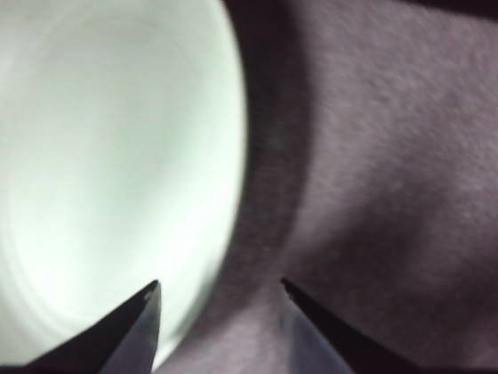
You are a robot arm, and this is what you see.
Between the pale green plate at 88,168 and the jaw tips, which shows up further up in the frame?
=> the pale green plate at 88,168
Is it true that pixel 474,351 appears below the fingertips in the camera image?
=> yes
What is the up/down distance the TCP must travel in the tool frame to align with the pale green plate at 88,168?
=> up: 2.0cm
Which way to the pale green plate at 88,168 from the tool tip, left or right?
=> left
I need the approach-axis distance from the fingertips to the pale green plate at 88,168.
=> ~8.3cm
